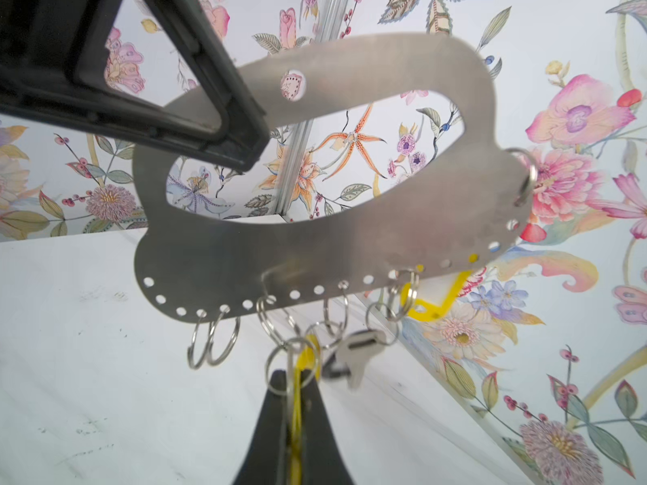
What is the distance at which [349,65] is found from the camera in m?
0.084

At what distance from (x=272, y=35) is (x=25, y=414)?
0.708 metres

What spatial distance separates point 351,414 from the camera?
41.7 centimetres

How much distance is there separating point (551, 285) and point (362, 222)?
47.9 cm

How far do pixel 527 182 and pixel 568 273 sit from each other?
1.450 ft

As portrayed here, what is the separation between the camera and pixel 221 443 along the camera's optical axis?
32.3 centimetres

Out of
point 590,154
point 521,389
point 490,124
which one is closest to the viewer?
point 490,124

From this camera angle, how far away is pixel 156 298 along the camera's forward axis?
11.5 cm

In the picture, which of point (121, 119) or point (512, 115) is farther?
point (512, 115)

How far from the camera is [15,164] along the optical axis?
0.401 m

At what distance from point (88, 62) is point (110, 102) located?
0.019 meters

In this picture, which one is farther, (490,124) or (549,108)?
(549,108)

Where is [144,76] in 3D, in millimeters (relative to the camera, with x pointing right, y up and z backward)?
(-337, 292, -457)

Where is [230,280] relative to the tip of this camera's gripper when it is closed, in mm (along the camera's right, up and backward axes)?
(-26, 32, -13)

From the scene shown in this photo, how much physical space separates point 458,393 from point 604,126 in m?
0.450

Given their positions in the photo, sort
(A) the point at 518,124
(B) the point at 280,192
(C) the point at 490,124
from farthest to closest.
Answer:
1. (B) the point at 280,192
2. (A) the point at 518,124
3. (C) the point at 490,124

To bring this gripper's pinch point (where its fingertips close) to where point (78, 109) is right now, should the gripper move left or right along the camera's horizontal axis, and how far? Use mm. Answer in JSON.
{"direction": "left", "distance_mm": 55}

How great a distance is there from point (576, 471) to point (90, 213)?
3.078 ft

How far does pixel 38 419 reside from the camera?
266mm

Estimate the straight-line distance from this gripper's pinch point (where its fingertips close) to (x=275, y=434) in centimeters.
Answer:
2.9

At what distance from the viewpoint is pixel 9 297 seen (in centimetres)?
34.0

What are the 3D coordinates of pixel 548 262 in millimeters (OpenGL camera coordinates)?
(329, -27, -453)

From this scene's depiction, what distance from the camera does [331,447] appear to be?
2.59 inches

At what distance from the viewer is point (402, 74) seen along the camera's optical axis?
0.087m

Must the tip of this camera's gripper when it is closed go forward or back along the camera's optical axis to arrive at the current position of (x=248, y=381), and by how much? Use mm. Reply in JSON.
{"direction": "forward", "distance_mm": 295}

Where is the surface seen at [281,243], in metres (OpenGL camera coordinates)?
(-0.017, 0.000, -0.105)

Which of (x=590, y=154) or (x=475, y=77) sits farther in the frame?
(x=590, y=154)
